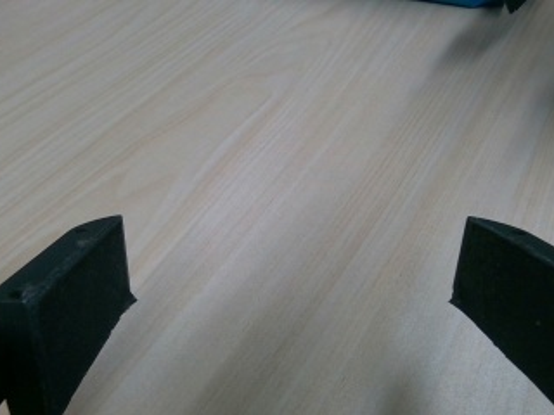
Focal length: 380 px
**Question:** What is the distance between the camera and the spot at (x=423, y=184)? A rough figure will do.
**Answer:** 0.16 metres or so.

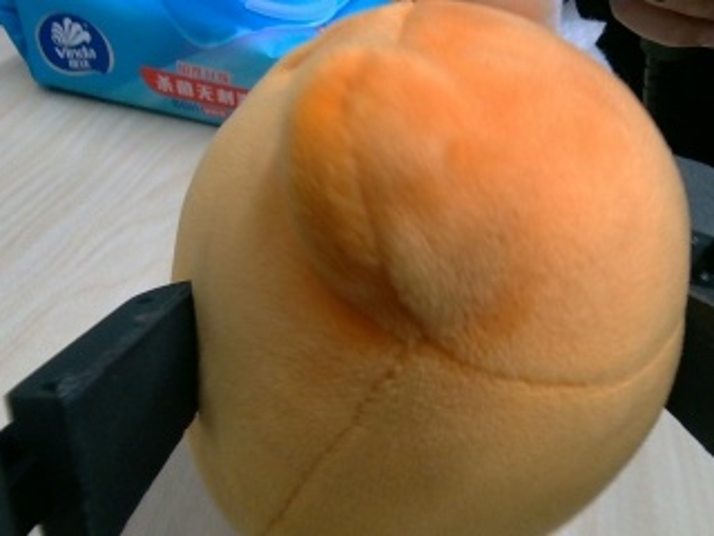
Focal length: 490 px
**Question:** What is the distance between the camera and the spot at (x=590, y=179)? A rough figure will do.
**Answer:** 0.06 metres or so.

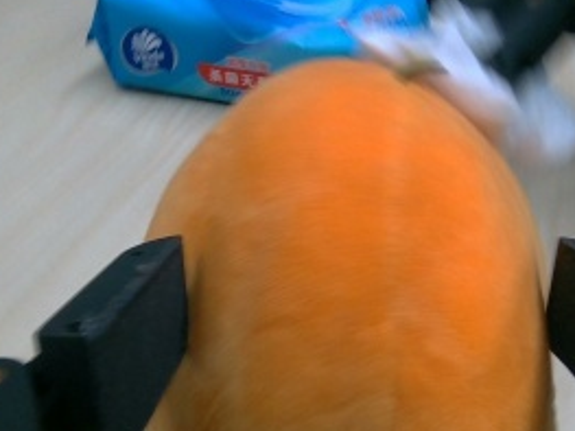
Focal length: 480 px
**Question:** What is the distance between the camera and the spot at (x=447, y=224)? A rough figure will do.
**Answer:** 0.08 metres or so.

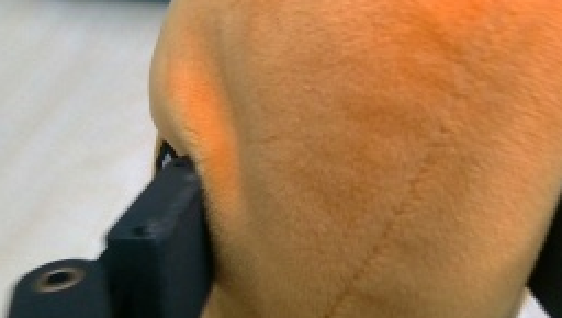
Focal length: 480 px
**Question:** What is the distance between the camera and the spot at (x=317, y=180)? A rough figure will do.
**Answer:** 0.07 metres or so.

